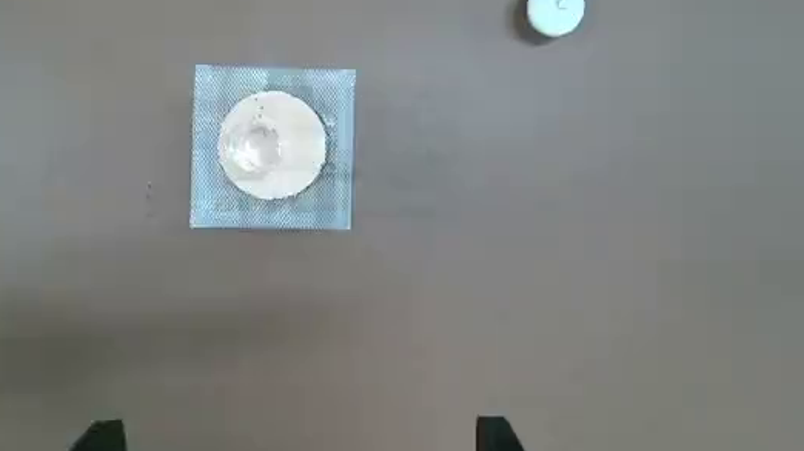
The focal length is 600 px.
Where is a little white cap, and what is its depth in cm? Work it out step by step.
Location: (555, 10)
Edge pixels: (527, 6), (584, 6)
Apparent span = 584 − 527 = 57 px
Actual span ≈ 5.1 cm
Distance = focal length × actual span ÷ apparent span = 600 × 5.1 ÷ 57 = 53.7 cm
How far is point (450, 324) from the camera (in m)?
0.604
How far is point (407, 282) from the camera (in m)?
0.601
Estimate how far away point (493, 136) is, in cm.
58.5
